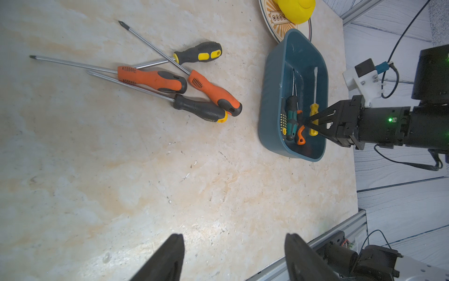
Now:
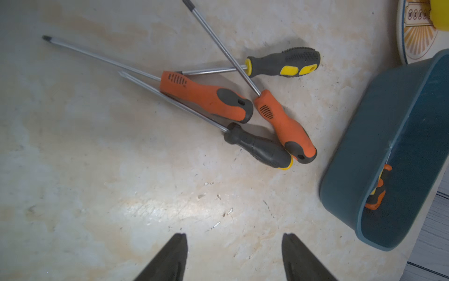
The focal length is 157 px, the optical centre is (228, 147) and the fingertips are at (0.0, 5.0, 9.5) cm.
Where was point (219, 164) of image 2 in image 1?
[176, 128]
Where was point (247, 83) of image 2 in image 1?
[179, 68]
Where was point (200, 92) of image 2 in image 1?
[146, 74]
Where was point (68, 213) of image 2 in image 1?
[64, 180]
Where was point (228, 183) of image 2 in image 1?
[187, 141]
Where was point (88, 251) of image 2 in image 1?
[86, 209]
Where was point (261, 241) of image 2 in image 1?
[228, 184]
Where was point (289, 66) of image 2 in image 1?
[202, 53]
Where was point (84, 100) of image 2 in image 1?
[64, 93]
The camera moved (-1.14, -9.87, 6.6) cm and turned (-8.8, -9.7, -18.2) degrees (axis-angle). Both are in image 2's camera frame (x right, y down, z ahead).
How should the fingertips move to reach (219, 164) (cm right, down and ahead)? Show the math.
Same point in image 1: (176, 128)
Lens distortion: small
With the camera's turn undone = (176, 128) rotated by (8.8, 9.7, 18.2) degrees = (215, 93)
Shift in y = 93 - 164 = -71 px
Pixels from centre = 93 - 147 = -54 px
Depth = (focal length * move down - pixels from centre * move ahead) / shift = (157 * (-9.87) - (-54) * 6.6) / (-71) = (-1549.59 - (-356.4)) / (-71) = -1193.19 / (-71) = 16.8 cm
Right of the camera = (x - centre x) * depth / focal length = (219 - 228) * 16.8 / 157 = -1.0 cm
Down from the camera = (y - centre y) * depth / focal length = (164 - 147) * 16.8 / 157 = 1.8 cm
Offset = (right, down, depth) - fingertips = (-1.0, 1.8, 16.8) - (0.0, 5.0, 9.5) = (-1.0, -3.2, 7.3) cm
Between the fingers? no
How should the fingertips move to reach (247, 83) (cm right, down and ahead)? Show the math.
Same point in image 1: (179, 68)
Lens distortion: small, but non-square pixels can throw off triangulation
Estimated depth ~ 15.8 cm
Right of the camera ~ 1.8 cm
Down from the camera ~ -6.0 cm
Offset = (right, down, depth) - fingertips = (1.8, -6.0, 15.8) - (0.0, 5.0, 9.5) = (1.8, -11.0, 6.3) cm
Between the fingers? no
